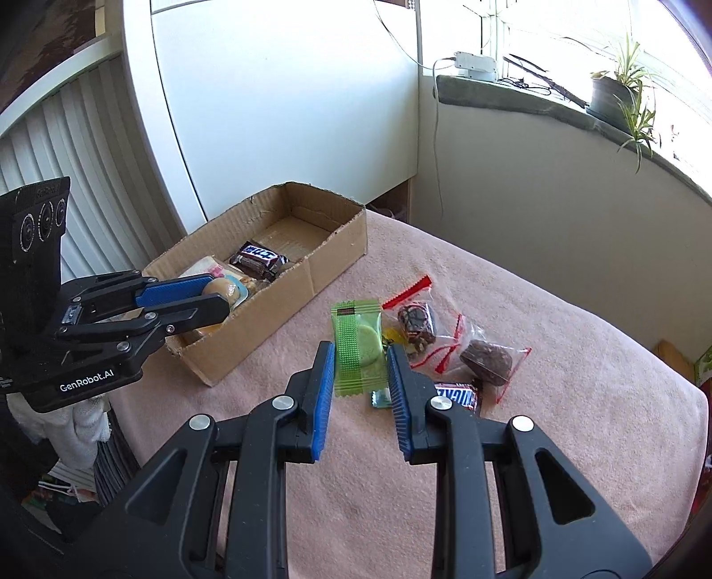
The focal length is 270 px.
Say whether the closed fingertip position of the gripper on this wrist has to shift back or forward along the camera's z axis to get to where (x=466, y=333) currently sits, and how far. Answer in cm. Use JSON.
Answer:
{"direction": "forward", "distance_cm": 9.3}

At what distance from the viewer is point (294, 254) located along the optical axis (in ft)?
1.13

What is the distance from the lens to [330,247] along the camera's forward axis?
0.28 m

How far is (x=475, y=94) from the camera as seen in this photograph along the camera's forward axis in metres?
0.51

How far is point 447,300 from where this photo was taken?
0.28 meters

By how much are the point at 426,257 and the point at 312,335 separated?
0.550 ft

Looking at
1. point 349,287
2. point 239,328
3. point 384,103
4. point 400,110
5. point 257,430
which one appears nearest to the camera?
point 257,430

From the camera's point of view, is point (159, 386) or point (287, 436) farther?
point (159, 386)

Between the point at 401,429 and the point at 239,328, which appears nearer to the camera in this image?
the point at 401,429

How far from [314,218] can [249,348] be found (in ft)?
0.71

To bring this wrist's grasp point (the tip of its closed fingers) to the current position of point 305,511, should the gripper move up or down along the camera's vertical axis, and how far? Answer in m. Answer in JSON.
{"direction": "down", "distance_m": 0.136}

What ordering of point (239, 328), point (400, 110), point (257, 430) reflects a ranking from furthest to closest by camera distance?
1. point (400, 110)
2. point (239, 328)
3. point (257, 430)

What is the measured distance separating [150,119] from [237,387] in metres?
0.35

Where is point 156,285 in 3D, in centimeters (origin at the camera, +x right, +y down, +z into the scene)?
(-13.3, 0.2, 14.7)

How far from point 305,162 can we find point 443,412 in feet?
1.67

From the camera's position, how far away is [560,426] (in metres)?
0.17

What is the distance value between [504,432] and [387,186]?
0.73 metres

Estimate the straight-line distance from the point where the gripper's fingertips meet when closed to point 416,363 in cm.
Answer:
11.3

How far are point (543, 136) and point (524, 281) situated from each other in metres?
0.43

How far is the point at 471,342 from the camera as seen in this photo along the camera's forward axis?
0.21 meters

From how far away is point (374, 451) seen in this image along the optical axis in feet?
0.61

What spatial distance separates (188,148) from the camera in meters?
0.30

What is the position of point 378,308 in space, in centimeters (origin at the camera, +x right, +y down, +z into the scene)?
(1.1, 1.3, 13.4)

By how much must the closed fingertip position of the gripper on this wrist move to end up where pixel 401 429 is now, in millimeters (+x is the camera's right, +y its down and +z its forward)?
(13, 10, -53)

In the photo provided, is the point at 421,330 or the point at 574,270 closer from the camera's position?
the point at 421,330

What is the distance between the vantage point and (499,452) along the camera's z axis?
0.200 feet

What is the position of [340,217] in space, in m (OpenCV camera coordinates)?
(-0.021, -0.085, 0.354)
